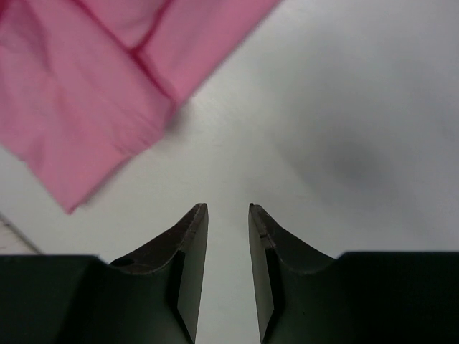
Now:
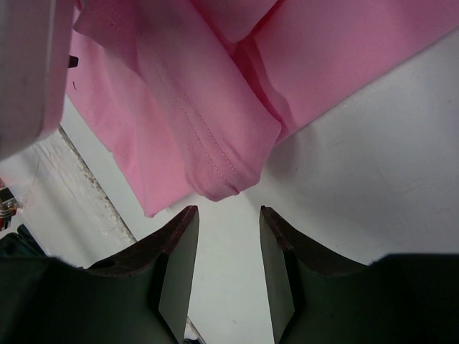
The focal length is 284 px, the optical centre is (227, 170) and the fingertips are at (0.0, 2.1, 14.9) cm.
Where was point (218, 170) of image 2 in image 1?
[134, 131]
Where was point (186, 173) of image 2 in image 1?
[111, 139]
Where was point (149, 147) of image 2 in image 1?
[63, 142]
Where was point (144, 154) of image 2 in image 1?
[59, 150]
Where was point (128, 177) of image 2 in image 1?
[42, 179]
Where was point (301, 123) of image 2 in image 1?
[184, 96]
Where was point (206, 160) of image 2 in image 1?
[124, 126]
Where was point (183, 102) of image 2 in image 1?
[97, 92]
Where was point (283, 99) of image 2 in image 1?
[169, 83]
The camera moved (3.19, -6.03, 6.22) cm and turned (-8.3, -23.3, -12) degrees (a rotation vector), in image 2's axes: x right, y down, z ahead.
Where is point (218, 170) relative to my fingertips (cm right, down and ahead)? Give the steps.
Match in image 1: (134, 131)
Lens distortion: small
With the camera's turn undone = (134, 131) rotated by (8.3, 23.3, 12) degrees = (265, 84)
Disparity in y = 84 - 170 = -86 px
Pixels from centre = 84 - 170 = -86 px
Depth = (focal length * move down - pixels from centre * move ahead) / disparity = (284 * (-6.03) - (-86) * 6.22) / (-86) = (-1712.52 - (-534.92)) / (-86) = -1177.6 / (-86) = 13.7 cm
Right of the camera = (x - centre x) * depth / focal length = (218 - 227) * 13.7 / 284 = -0.4 cm
Down from the camera = (y - centre y) * depth / focal length = (170 - 170) * 13.7 / 284 = 0.0 cm
From the fingertips = (right, down, depth) - fingertips = (-0.4, 0.0, 13.7) - (0.0, 2.1, 14.9) = (-0.4, -2.1, -1.2) cm
Is that point where the fingertips would close? no
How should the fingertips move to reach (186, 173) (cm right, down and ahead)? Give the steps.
Match in image 1: (111, 139)
Lens distortion: small
With the camera's turn undone = (111, 139) rotated by (8.3, 23.3, 12) degrees = (243, 89)
Disparity in y = 89 - 173 = -84 px
Pixels from centre = 89 - 170 = -81 px
Depth = (focal length * move down - pixels from centre * move ahead) / disparity = (284 * (-6.03) - (-81) * 6.22) / (-84) = (-1712.52 - (-503.82)) / (-84) = -1208.7 / (-84) = 14.4 cm
Right of the camera = (x - centre x) * depth / focal length = (186 - 227) * 14.4 / 284 = -2.1 cm
Down from the camera = (y - centre y) * depth / focal length = (173 - 170) * 14.4 / 284 = 0.2 cm
From the fingertips = (right, down, depth) - fingertips = (-2.1, 0.2, 14.4) - (0.0, 2.1, 14.9) = (-2.1, -1.9, -0.5) cm
Is that point where the fingertips would close? maybe
